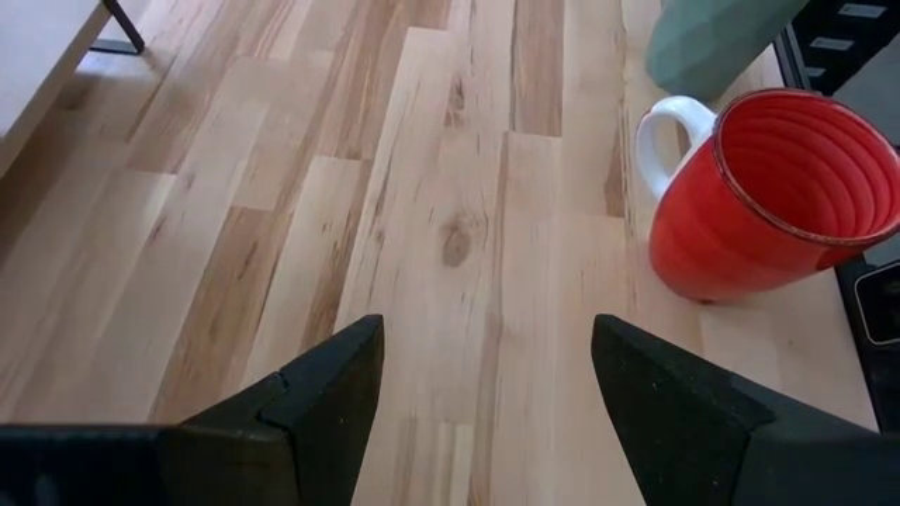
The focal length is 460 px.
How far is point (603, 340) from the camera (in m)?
0.100
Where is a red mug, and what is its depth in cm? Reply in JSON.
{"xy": [767, 183], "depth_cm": 25.8}
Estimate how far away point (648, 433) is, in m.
0.082
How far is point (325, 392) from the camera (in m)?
0.068
